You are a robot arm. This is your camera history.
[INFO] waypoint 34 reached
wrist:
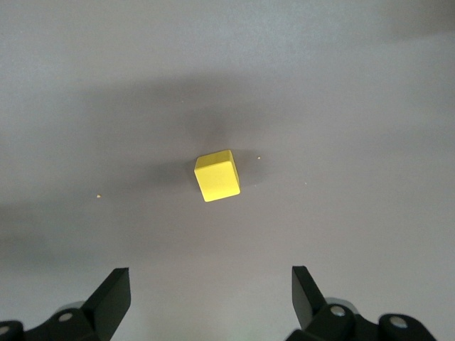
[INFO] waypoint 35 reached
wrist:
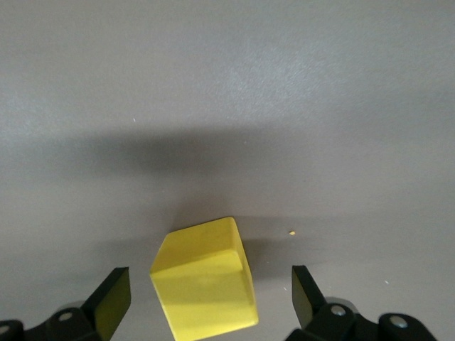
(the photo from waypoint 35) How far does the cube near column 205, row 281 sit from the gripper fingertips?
1.9 cm.
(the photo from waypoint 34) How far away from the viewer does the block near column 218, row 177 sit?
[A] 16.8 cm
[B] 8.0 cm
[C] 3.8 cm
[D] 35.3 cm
D
